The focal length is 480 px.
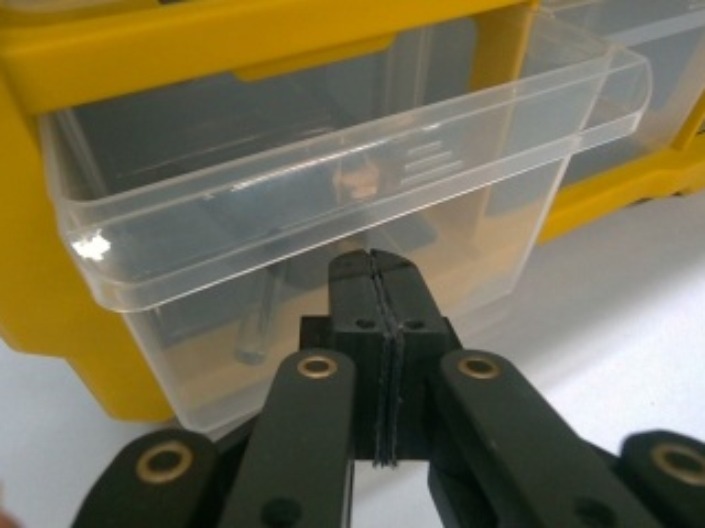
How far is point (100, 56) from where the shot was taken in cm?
7.9

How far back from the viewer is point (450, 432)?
6.9 centimetres

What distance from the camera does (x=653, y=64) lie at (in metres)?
0.181

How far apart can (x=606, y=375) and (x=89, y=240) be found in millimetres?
171

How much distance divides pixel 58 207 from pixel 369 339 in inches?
2.13

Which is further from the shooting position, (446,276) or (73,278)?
(446,276)

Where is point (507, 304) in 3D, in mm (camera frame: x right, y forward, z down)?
(61, 194, 16)

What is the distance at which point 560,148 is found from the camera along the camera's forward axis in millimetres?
119

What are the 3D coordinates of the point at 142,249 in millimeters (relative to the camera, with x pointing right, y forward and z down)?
(-34, 76, -2)

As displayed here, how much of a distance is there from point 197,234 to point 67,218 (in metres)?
0.022

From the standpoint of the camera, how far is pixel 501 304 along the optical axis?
193 mm

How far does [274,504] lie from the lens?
0.049 m

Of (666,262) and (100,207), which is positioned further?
(666,262)

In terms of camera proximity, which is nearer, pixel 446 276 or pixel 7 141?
pixel 7 141

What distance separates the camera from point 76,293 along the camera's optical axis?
0.098 metres

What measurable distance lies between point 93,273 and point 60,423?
0.107 m

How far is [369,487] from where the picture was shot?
0.143m
